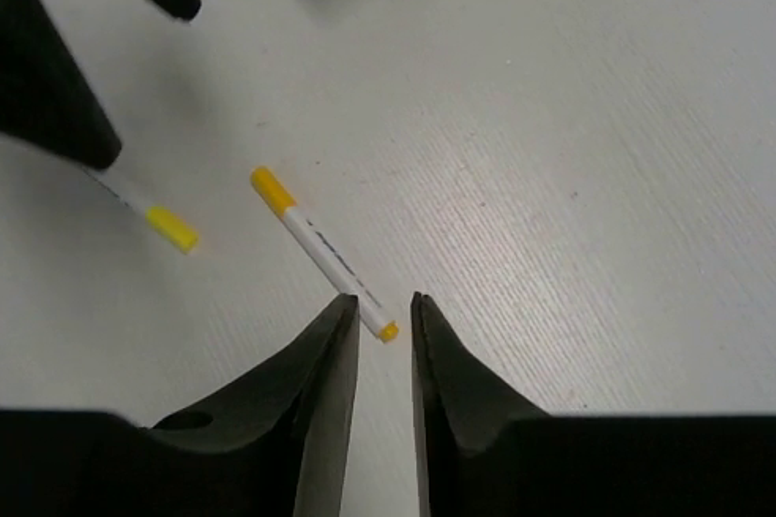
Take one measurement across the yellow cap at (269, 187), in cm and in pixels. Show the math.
Physical span ~ 2.9 cm
Opposite edges: (256, 171), (286, 209)
Span in the image = sqrt((286 - 256)**2 + (209 - 171)**2) = 48 px
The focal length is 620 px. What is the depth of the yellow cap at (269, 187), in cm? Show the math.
Depth = focal length * physical span / span in the image = 620 * 2.9 / 48 = 37.5 cm
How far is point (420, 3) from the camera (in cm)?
38.2
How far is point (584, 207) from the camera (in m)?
0.356
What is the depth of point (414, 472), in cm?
32.5
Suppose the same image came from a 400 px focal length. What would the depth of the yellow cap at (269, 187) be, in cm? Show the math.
Depth = focal length * physical span / span in the image = 400 * 2.9 / 48 = 24.2 cm
